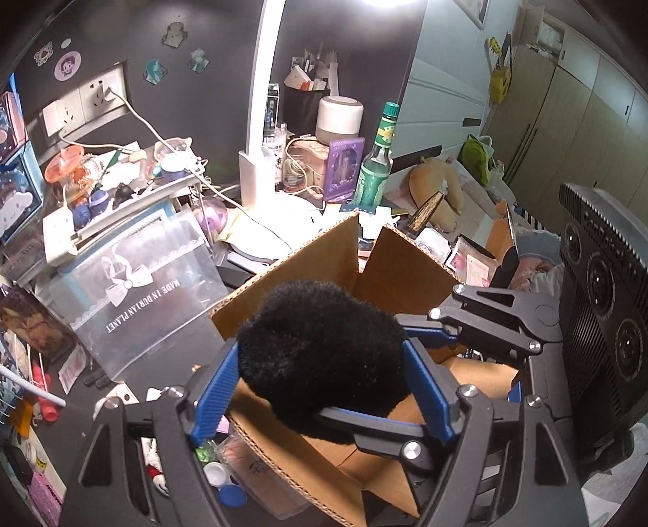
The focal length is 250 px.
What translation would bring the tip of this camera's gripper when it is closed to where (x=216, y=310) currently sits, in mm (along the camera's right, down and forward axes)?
(-64, -13, 9)

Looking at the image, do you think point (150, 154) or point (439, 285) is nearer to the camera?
point (439, 285)

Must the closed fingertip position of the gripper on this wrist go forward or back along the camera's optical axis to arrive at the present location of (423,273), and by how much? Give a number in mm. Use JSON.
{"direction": "forward", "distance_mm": 72}

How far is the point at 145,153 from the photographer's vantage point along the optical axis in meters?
0.27

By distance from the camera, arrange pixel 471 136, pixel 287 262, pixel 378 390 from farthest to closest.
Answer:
pixel 471 136
pixel 287 262
pixel 378 390

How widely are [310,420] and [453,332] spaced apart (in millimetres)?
88

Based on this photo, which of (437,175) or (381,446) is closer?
(381,446)

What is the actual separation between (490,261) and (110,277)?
0.61m

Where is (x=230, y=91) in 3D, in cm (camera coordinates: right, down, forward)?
(-17.7, -34.7, 35.5)

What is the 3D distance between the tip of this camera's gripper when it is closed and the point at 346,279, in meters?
0.13

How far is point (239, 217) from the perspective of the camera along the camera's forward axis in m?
0.41

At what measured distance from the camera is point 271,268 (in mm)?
164

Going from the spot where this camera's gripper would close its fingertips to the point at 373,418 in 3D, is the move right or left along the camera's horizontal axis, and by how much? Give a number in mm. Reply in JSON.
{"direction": "right", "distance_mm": 21}

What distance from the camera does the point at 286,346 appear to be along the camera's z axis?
102 mm

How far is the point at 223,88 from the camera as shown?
1.114 feet

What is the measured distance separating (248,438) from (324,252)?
0.15m

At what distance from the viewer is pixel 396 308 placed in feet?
0.81

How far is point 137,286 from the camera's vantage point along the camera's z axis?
0.804 ft

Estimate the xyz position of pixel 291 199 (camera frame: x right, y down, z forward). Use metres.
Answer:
(-0.063, -0.148, 0.475)

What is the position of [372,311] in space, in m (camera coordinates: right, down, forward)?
(0.023, 0.017, 0.112)

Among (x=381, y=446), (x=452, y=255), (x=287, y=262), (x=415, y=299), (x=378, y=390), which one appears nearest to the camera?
(x=381, y=446)

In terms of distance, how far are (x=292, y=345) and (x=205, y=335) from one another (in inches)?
10.15

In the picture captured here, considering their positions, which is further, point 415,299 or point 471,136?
point 471,136

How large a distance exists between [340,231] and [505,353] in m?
0.16

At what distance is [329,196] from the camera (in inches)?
20.01

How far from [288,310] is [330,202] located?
444 mm

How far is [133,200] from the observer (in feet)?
0.75
